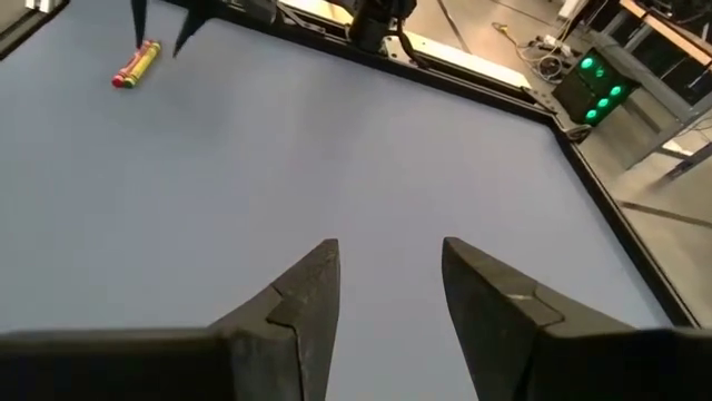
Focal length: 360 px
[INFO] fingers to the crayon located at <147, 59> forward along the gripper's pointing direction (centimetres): 29.7
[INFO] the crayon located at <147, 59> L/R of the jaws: left
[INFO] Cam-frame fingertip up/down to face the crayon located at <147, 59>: up
